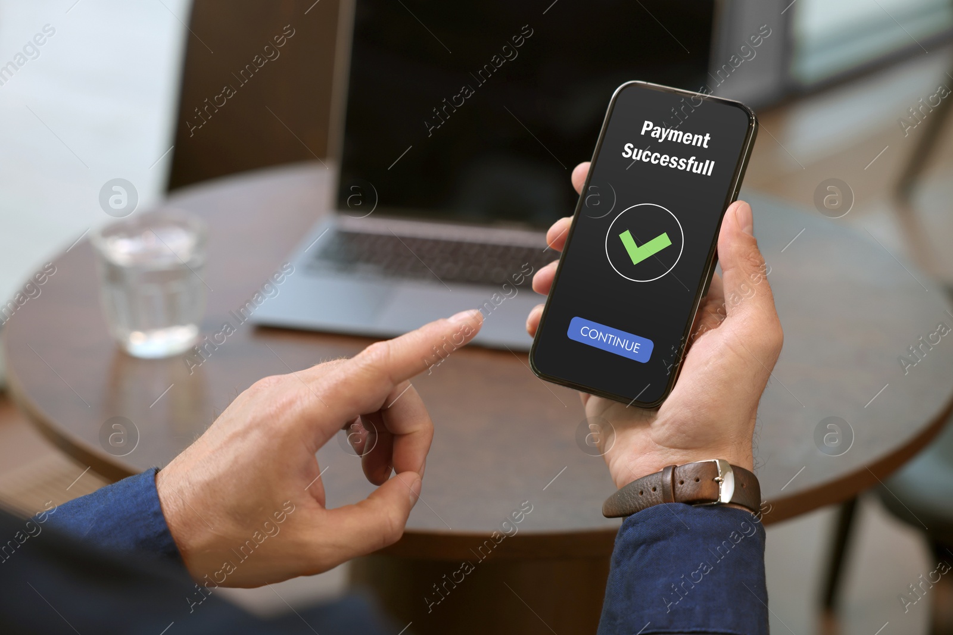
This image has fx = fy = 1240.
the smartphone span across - 8 cm.
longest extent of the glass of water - 9 cm.
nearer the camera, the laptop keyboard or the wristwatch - The wristwatch.
